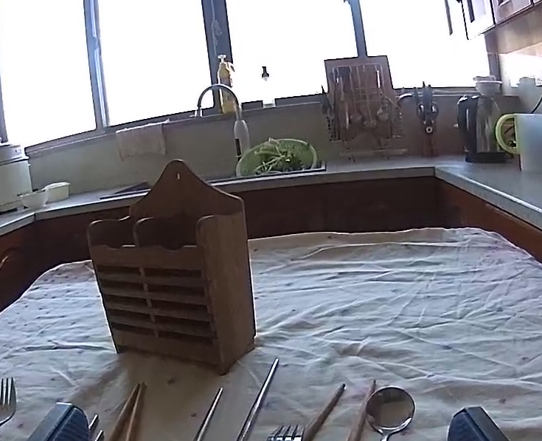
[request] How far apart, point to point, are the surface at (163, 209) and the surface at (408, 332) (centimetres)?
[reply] About 28 cm.
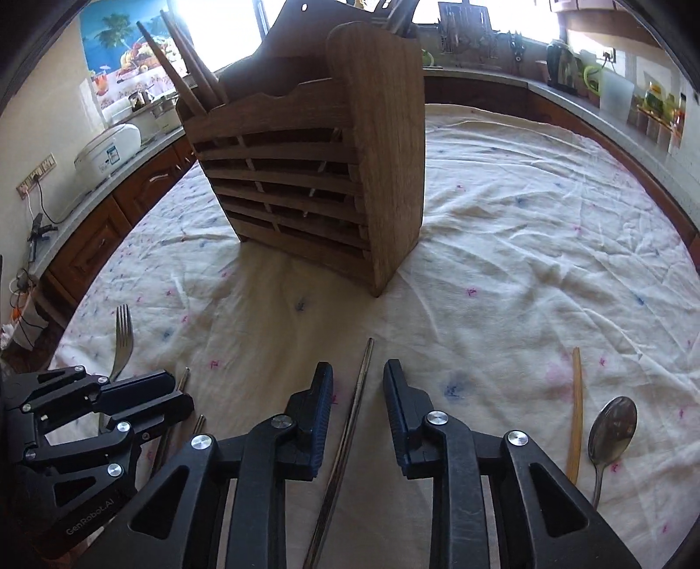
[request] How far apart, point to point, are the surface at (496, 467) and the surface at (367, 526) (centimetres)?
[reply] About 6 cm.
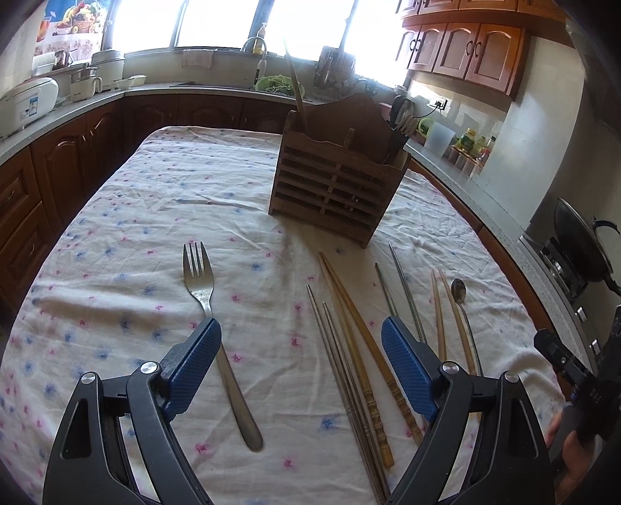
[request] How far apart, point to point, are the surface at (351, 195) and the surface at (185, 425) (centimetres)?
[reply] About 29 cm.
